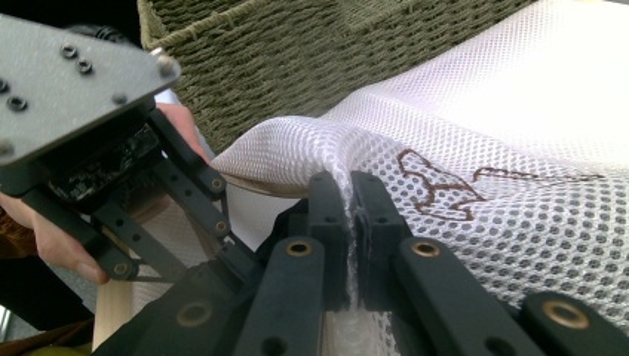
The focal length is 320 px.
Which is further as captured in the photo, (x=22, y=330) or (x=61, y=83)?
(x=22, y=330)

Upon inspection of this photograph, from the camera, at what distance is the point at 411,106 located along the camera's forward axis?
0.275 metres

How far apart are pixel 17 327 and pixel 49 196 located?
142.1 cm

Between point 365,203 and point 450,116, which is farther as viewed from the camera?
point 450,116

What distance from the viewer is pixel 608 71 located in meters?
0.246

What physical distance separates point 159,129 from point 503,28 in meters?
0.324

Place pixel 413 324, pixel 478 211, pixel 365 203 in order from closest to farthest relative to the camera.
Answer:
1. pixel 413 324
2. pixel 365 203
3. pixel 478 211

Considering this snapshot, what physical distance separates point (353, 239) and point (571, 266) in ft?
0.219

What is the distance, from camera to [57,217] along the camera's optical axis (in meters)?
0.134

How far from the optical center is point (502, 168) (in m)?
0.205

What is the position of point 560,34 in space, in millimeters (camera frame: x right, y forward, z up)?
(219, 284, 127)

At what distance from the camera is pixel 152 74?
0.352ft

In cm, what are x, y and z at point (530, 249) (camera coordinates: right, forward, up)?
(6.7, 9.9, -2.2)

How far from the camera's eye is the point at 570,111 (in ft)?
0.767

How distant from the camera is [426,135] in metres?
0.242

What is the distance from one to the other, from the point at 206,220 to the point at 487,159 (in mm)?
178

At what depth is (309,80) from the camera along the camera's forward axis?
0.922 feet
